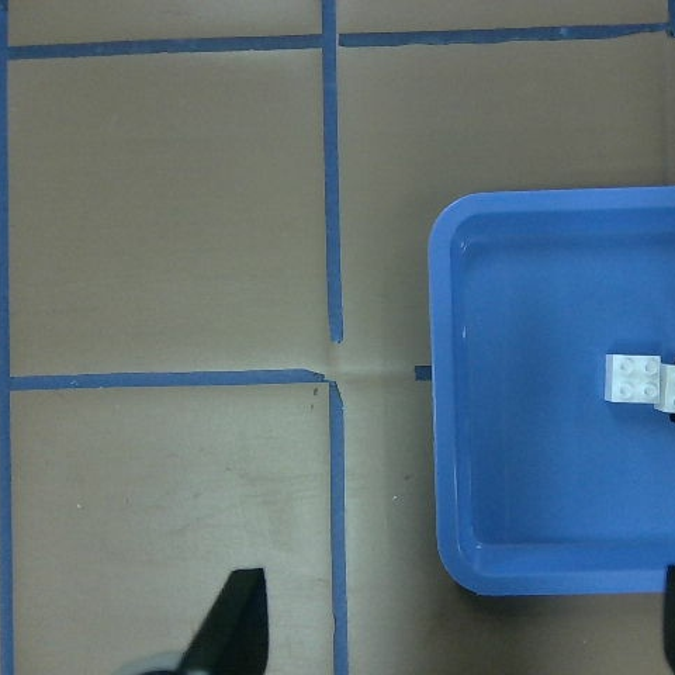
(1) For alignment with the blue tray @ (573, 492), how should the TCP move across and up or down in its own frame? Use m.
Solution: You'd move 0.093 meters to the right and 0.083 meters down.
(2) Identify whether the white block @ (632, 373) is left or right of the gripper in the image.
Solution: For the white block @ (632, 373), it's right.
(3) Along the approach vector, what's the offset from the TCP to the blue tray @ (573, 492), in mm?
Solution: Looks like 290 millimeters.
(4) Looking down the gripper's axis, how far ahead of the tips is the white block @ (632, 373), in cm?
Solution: The white block @ (632, 373): 28.2 centimeters.
